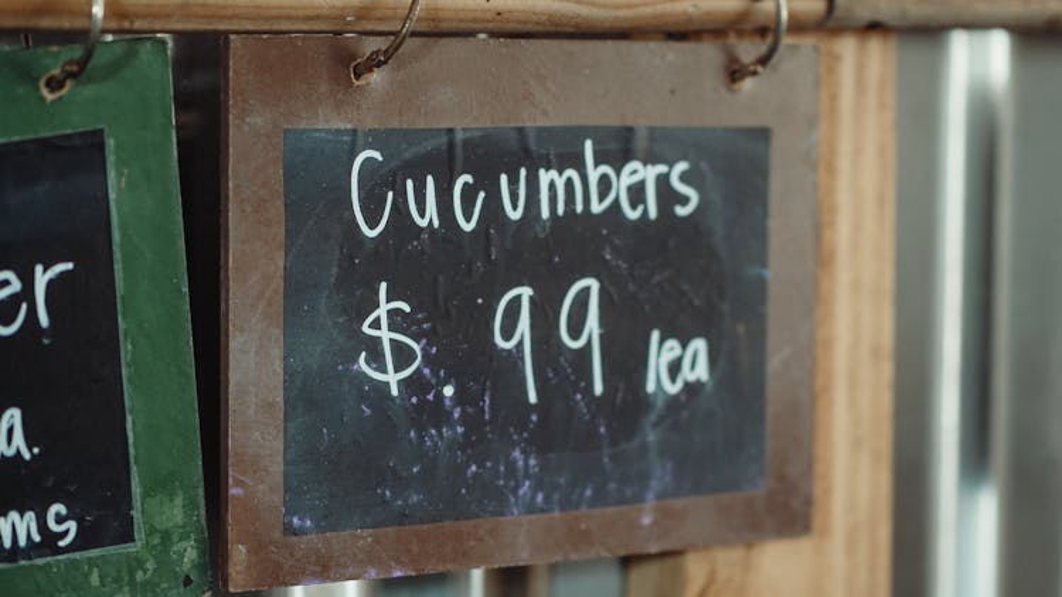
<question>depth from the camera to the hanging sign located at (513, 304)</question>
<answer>~93.7 cm</answer>
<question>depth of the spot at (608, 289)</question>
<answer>~95.6 cm</answer>
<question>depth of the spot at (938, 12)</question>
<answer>~99.5 cm</answer>
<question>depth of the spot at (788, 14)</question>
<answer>~97.5 cm</answer>
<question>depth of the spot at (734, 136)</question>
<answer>~97.5 cm</answer>
